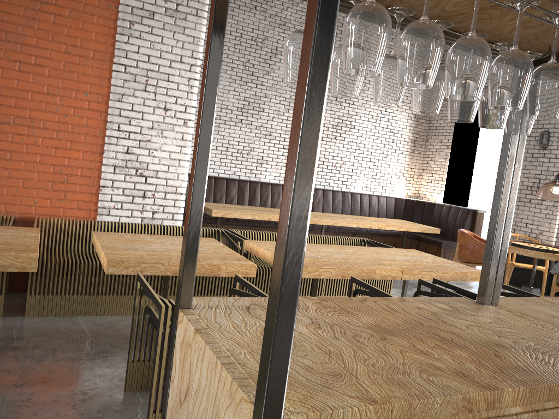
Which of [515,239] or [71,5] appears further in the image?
[515,239]

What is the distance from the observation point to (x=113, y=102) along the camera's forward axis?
4.59 m

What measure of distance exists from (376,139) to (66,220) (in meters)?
7.22

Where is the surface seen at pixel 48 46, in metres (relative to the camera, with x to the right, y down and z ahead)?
(-2.06, -1.37, 4.33)

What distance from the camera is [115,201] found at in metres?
4.71

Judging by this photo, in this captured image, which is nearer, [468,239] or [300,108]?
[300,108]

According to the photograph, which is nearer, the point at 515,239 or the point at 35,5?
the point at 35,5

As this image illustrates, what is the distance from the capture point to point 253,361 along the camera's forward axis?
104cm

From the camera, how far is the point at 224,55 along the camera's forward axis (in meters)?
8.63

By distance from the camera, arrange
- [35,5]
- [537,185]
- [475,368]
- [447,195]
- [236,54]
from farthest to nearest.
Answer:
[447,195] > [236,54] > [537,185] > [35,5] > [475,368]

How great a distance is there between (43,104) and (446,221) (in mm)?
7498

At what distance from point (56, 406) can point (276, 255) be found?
7.98 feet

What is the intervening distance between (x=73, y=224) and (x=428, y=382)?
4.06 m

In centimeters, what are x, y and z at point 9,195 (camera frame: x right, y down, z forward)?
(-242, -4, 433)

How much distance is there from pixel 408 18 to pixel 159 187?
3.77m

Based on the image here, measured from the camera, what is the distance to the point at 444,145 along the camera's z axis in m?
10.3

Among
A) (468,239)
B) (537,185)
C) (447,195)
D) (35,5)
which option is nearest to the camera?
(35,5)

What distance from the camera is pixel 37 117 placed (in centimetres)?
435

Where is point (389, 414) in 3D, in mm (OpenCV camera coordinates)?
(210, 410, 924)

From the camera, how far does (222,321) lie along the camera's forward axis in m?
1.27

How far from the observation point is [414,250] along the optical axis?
5.18m

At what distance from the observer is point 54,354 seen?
129 inches

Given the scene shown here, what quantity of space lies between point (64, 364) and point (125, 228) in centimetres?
171
